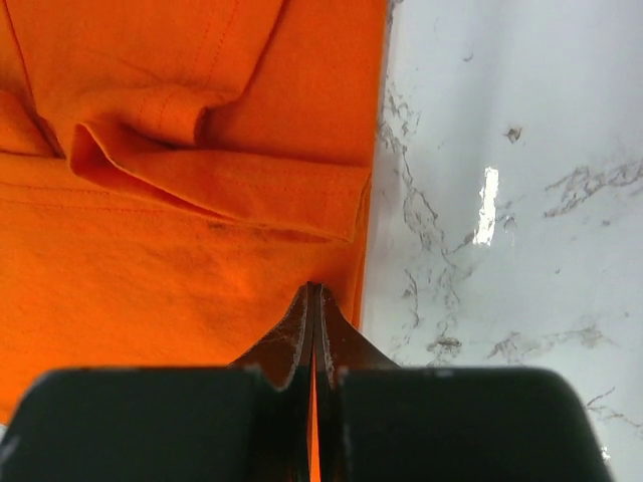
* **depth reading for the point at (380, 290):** 0.155 m
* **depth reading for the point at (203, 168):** 0.132 m
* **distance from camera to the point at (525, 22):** 0.115 m
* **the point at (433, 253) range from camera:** 0.144 m
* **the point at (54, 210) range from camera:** 0.162 m
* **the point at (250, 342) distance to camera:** 0.163 m
